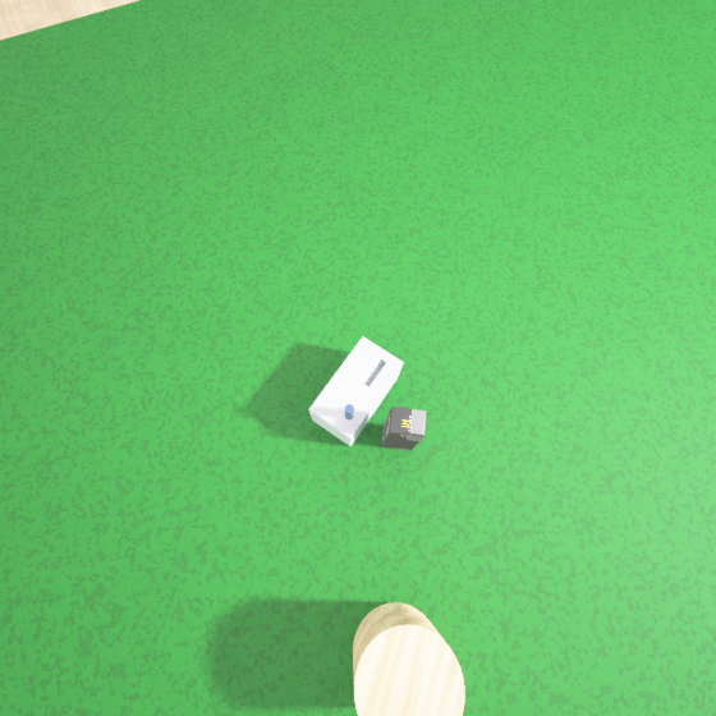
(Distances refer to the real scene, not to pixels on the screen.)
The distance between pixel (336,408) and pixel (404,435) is 5.1 cm.
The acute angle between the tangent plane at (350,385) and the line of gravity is 90 deg.
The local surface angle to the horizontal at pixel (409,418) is 0 deg.
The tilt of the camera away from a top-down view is 20 deg.
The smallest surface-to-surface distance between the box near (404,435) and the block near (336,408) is 1.1 cm.
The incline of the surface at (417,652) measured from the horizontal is 0 deg.
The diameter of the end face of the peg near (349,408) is 0.6 cm.
